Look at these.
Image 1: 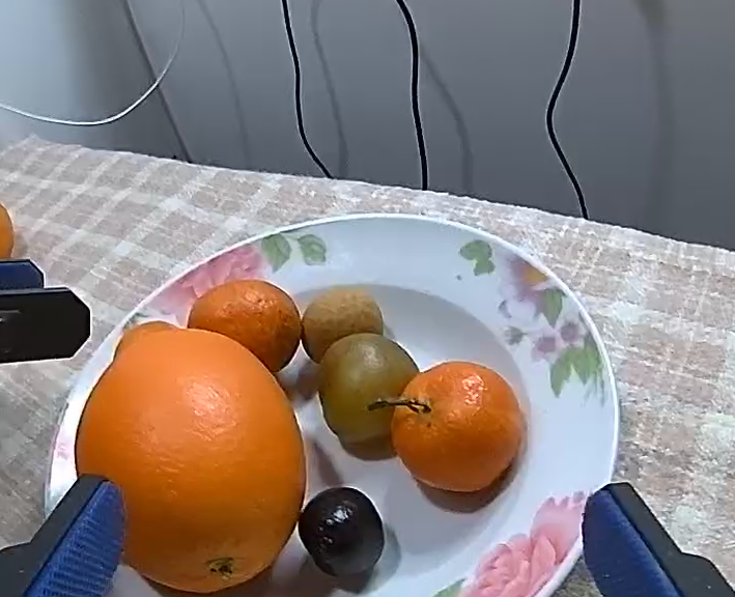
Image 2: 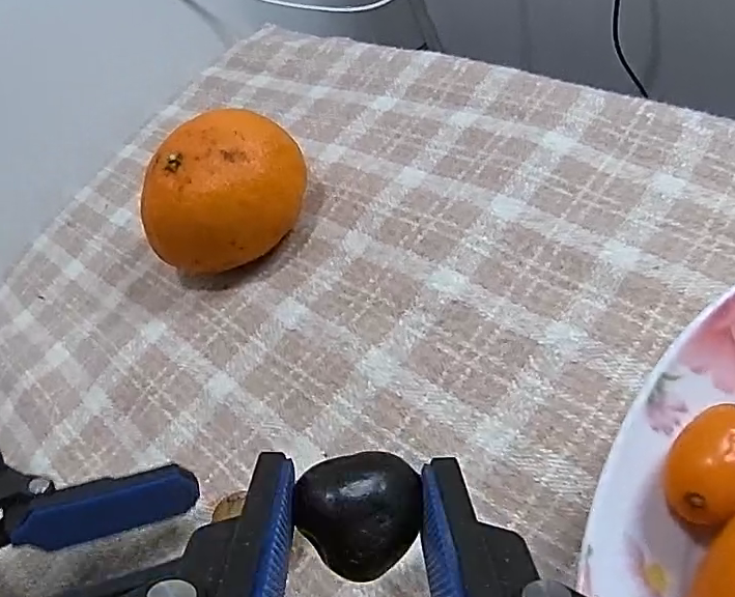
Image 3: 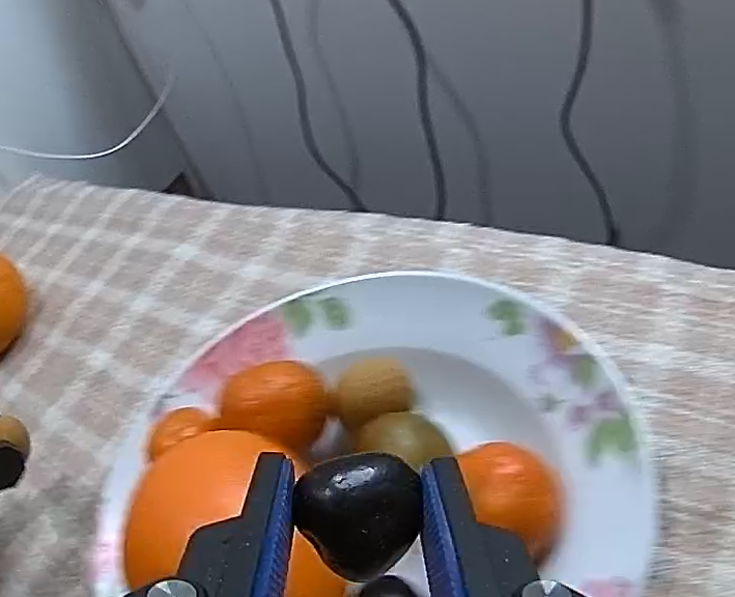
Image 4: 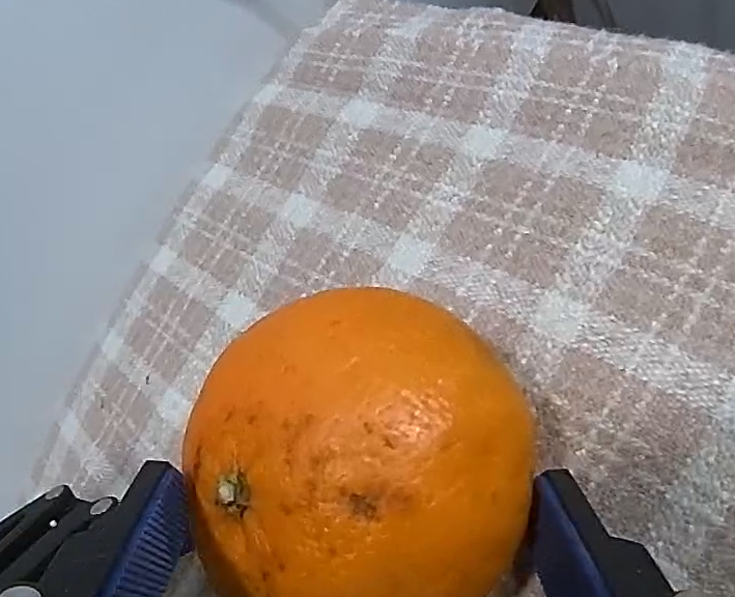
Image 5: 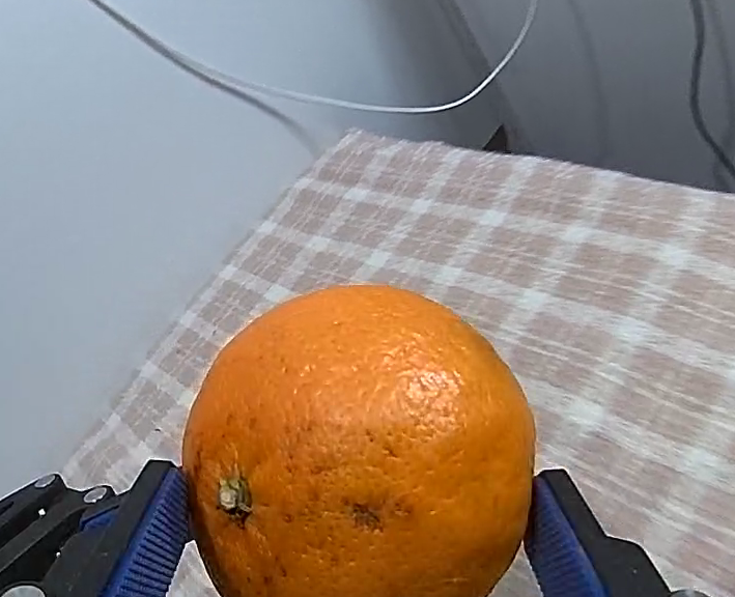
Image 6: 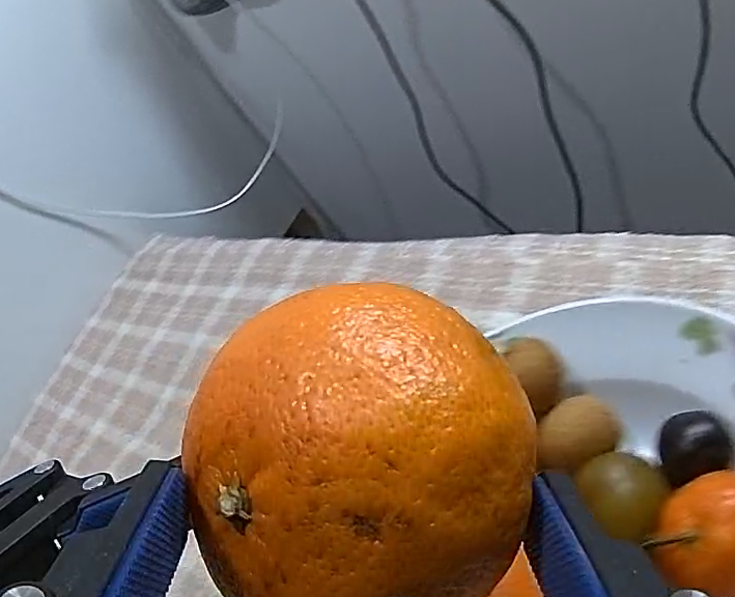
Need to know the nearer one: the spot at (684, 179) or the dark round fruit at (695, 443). the dark round fruit at (695, 443)
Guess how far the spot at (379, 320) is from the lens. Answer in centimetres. roughly 10.9 cm
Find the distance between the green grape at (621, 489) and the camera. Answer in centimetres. roughly 16.6 cm
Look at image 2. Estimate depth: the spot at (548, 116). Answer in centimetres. roughly 25.4 cm
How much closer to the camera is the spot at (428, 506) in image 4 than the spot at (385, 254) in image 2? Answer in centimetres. 15.4 cm
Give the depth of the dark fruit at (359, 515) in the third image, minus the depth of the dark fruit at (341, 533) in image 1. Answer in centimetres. -4.9 cm
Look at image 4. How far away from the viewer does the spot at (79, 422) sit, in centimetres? roughly 21.8 cm
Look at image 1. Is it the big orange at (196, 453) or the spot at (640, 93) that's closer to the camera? the big orange at (196, 453)
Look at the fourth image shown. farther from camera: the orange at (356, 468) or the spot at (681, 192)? the spot at (681, 192)
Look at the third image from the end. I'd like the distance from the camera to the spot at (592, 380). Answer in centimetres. roughly 12.2 cm
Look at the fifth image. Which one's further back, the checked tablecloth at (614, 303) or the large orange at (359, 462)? the checked tablecloth
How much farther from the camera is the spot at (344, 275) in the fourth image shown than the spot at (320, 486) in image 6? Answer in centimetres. 7.8 cm
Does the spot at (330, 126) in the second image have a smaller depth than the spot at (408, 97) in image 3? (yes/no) yes
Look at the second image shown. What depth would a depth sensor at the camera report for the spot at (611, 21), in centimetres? roughly 42.0 cm
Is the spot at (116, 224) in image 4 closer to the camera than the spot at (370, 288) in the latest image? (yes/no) no
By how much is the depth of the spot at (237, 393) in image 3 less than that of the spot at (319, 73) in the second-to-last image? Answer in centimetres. 22.8 cm
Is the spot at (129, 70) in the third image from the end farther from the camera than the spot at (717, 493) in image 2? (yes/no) yes
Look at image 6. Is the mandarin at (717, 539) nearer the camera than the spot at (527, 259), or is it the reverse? the mandarin at (717, 539)
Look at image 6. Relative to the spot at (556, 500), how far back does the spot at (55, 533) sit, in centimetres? roughly 2.9 cm
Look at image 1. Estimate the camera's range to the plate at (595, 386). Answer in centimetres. roughly 17.2 cm
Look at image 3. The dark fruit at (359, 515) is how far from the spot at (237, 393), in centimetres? roughly 10.2 cm
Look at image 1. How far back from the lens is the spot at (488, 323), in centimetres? roughly 21.1 cm
